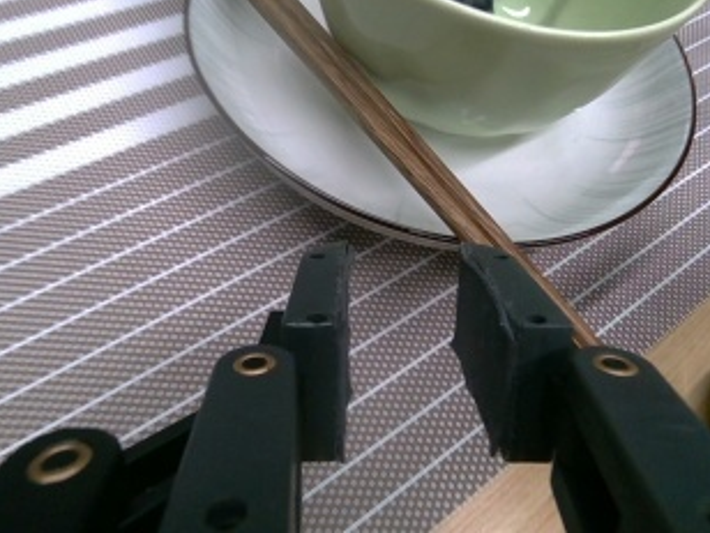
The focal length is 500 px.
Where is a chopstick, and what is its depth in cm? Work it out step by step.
Position in the image: (406, 151)
Edge pixels: (402, 175), (429, 150)
Size in pixels = √((429 − 402)² + (175 − 150)²) = 37 px
Actual size ≈ 1.0 cm
Distance from the camera = focal length × actual size ÷ size in pixels = 500 × 1.0 ÷ 37 = 13.5 cm
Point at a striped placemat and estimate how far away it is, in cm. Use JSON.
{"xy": [88, 234], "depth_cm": 15.6}
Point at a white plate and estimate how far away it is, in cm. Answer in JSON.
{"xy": [561, 181], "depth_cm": 17.8}
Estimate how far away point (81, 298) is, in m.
0.146
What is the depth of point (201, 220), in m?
0.163
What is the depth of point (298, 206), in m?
0.171
